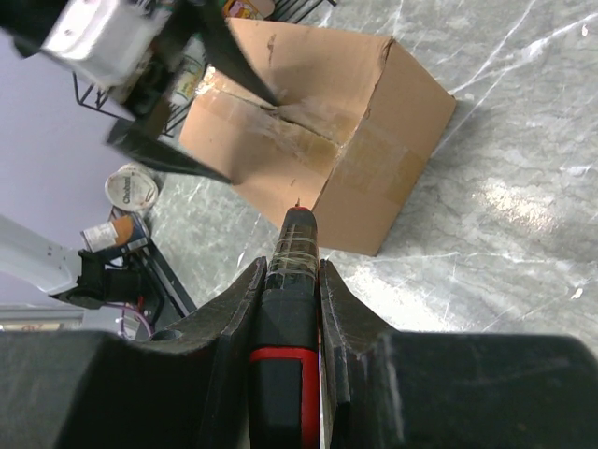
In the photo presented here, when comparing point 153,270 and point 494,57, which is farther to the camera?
point 153,270

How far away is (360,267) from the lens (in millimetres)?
362

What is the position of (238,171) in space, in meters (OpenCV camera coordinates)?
(-0.065, -0.049, 0.355)

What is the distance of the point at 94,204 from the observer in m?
0.872

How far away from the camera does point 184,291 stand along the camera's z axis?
0.599 meters

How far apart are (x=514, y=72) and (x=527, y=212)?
0.115m

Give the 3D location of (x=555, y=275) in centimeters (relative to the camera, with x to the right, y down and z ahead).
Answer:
(17.0, 3.6, 24.8)

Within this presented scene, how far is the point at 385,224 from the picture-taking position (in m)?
0.336

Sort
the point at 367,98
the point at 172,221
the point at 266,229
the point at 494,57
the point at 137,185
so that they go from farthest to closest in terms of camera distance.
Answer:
the point at 137,185 > the point at 172,221 > the point at 266,229 > the point at 494,57 > the point at 367,98

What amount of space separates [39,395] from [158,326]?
662 millimetres

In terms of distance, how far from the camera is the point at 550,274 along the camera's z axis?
0.821 ft

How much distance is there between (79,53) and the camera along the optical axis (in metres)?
0.191

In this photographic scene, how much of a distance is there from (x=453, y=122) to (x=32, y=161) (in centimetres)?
83.2

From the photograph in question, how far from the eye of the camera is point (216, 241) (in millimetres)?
553

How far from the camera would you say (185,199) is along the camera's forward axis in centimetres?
64.7

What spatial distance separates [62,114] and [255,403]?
0.867m

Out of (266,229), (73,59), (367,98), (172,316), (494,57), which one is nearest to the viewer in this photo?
(73,59)

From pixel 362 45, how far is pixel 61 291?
0.580m

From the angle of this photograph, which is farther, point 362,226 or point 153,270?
point 153,270

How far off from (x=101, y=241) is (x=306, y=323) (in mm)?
685

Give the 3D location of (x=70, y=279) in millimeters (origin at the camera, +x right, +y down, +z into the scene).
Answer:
(-371, 89, 572)

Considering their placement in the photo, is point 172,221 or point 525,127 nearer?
point 525,127

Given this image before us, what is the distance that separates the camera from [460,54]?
325mm
